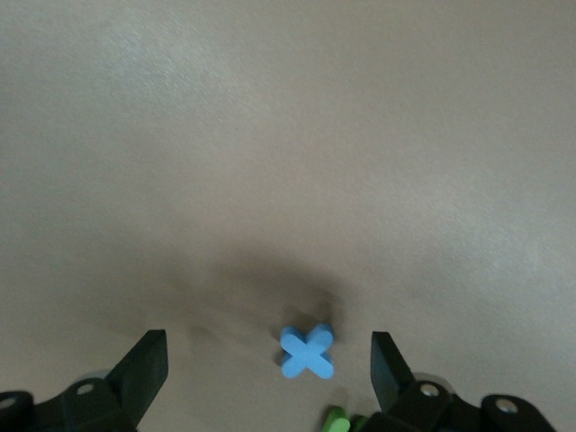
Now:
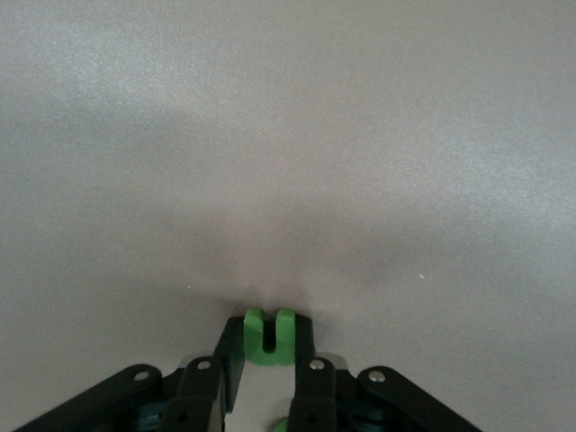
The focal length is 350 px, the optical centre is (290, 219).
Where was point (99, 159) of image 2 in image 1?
[226, 256]
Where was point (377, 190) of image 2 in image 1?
[458, 331]
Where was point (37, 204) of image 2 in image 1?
[158, 282]
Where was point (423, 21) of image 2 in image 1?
[531, 204]
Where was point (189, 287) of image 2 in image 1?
[276, 379]
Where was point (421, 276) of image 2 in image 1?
hidden
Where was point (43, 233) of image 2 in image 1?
[157, 307]
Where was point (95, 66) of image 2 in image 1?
[245, 177]
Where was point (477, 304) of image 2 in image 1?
out of view
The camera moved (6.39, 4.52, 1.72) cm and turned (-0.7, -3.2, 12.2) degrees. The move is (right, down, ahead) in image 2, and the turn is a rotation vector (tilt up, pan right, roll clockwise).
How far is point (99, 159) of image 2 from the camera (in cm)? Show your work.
Same point in image 1: (226, 256)
Lens distortion: small
Corrected for the turn = (226, 256) rotated by (0.7, 3.2, -12.2) degrees = (255, 262)
Disparity in x = 255 - 99 = 156 px
Pixels from centre = 255 - 290 = -35 px
Depth = (focal length * move right - pixels from centre * move ahead) / disparity = (350 * 6.39 - (-35) * 1.72) / 156 = (2236.5 - (-60.2)) / 156 = 2296.7 / 156 = 14.7 cm
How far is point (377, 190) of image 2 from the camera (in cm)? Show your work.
Same point in image 1: (458, 331)
Lens distortion: small
Corrected for the turn = (458, 331) rotated by (0.7, 3.2, -12.2) degrees = (502, 289)
Disparity in x = 502 - 377 = 125 px
Pixels from centre = 502 - 290 = 212 px
Depth = (focal length * move right - pixels from centre * move ahead) / disparity = (350 * 6.39 - 212 * 1.72) / 125 = (2236.5 - 364.64) / 125 = 1871.86 / 125 = 15.0 cm
